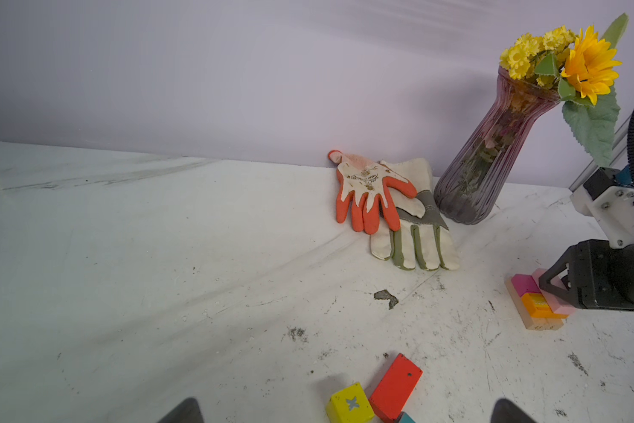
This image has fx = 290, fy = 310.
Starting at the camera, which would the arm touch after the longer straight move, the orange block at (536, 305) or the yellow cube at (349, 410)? the orange block
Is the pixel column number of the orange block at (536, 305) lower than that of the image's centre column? no
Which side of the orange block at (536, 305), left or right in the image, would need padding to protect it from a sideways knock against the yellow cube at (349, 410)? left
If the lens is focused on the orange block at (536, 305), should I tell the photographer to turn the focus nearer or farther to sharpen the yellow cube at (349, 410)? nearer
